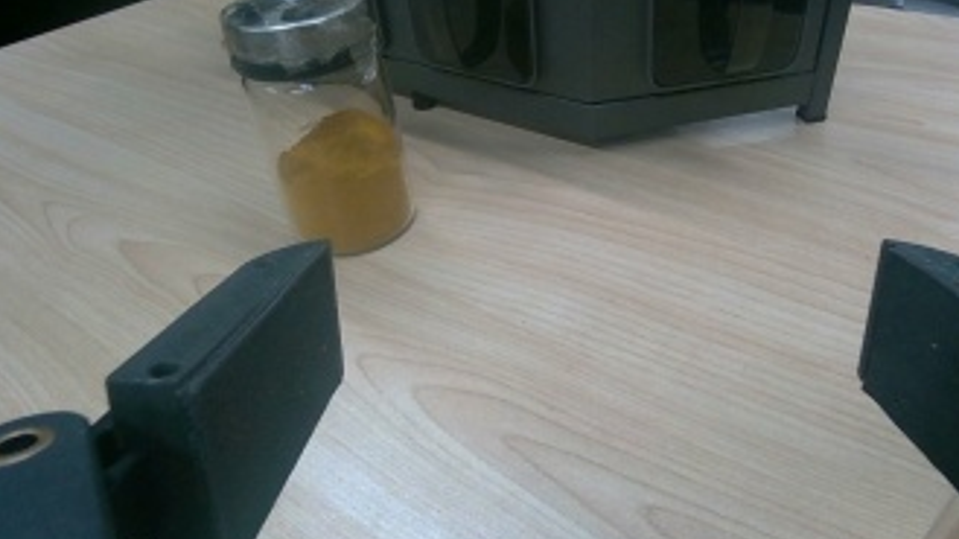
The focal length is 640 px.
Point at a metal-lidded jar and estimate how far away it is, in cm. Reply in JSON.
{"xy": [298, 24], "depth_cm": 22.8}
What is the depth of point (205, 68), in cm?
47.2
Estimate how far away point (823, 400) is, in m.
0.217
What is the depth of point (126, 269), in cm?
29.1
